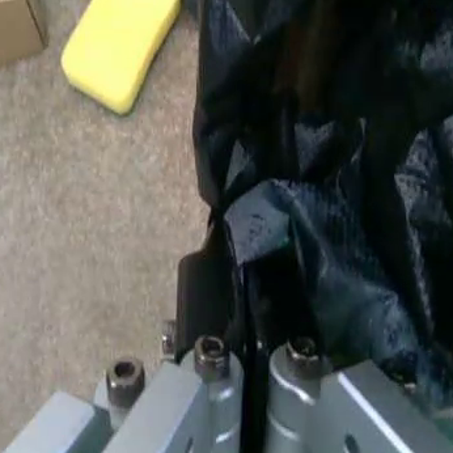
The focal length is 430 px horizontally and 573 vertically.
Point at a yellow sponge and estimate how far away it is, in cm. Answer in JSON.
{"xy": [130, 16], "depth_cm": 37.9}
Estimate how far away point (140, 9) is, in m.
0.38
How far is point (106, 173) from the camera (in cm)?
37.3
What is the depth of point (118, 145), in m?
0.38
